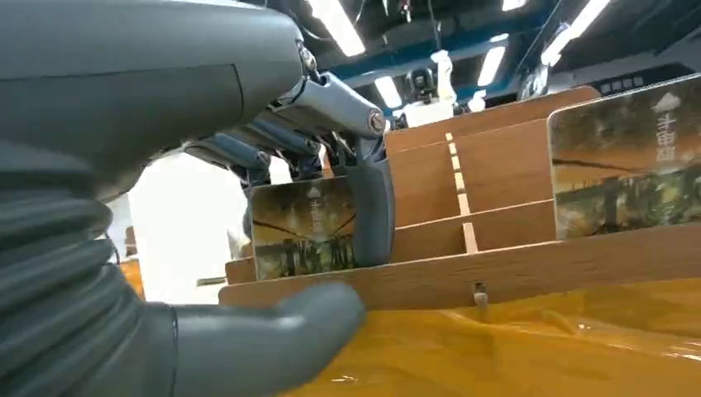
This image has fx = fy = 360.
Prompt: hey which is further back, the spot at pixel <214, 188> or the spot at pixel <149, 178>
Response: The spot at pixel <214, 188>.

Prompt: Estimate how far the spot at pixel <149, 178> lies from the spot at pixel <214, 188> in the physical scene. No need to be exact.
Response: About 157 millimetres.

